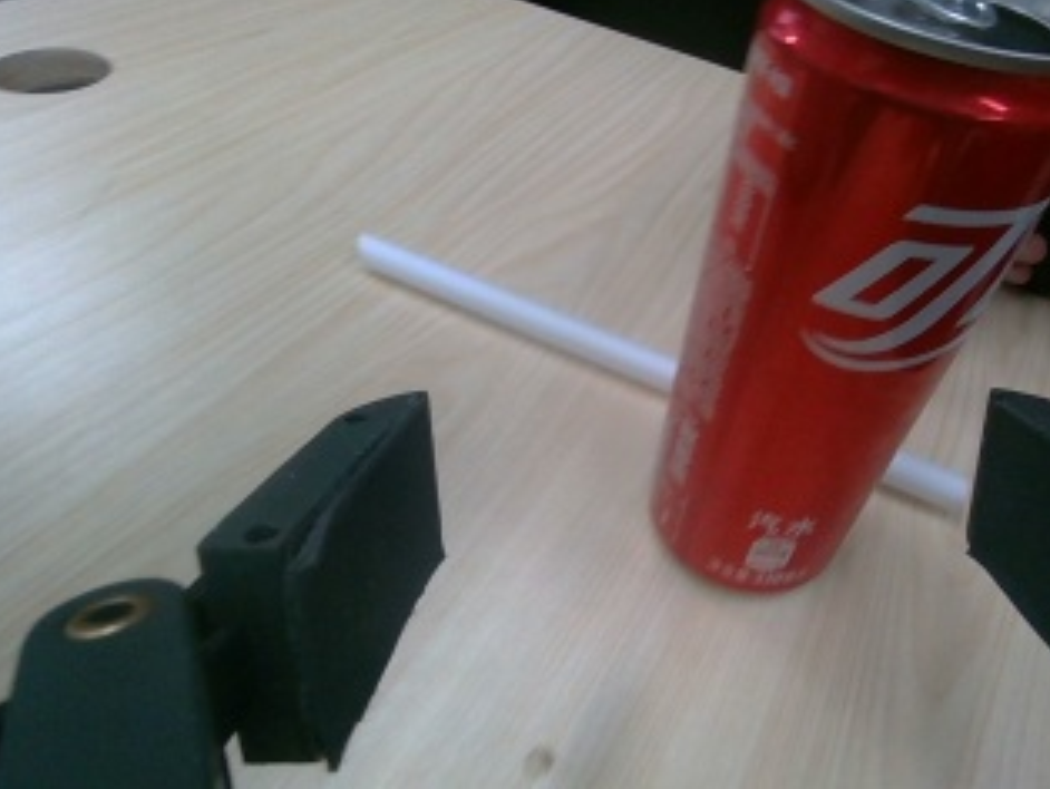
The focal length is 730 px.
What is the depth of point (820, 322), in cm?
13.3
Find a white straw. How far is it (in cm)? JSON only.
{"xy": [917, 479], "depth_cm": 22.8}
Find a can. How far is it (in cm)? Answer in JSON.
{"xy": [924, 105], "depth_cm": 10.5}
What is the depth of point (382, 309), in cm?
26.0
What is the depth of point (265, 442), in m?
0.21
